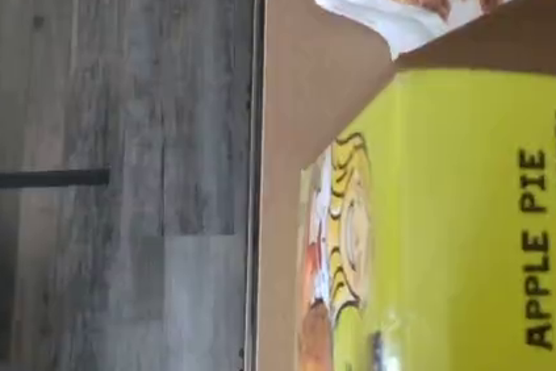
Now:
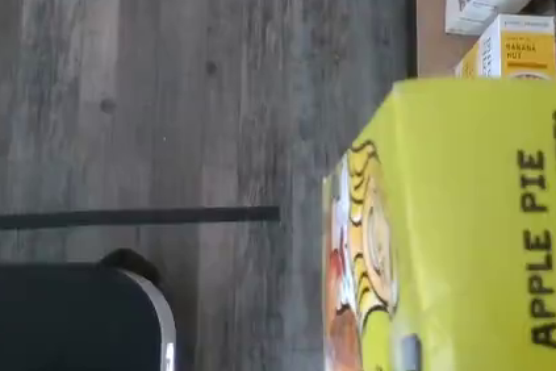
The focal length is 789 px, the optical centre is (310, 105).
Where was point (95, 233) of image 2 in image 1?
out of view
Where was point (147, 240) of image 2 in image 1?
out of view
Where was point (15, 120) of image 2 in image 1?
out of view
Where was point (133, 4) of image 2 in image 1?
out of view
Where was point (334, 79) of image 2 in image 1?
[173, 34]
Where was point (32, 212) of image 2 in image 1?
out of view
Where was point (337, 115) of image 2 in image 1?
[175, 72]
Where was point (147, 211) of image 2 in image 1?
out of view
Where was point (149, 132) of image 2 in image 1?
out of view
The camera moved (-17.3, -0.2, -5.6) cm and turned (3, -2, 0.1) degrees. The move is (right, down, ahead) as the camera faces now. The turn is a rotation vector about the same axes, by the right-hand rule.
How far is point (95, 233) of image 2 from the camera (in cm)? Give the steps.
Same point in image 1: out of view, so can't triangulate
Depth ~ 101.7 cm
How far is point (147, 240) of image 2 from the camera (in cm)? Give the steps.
Same point in image 1: out of view, so can't triangulate
Depth ~ 101.7 cm
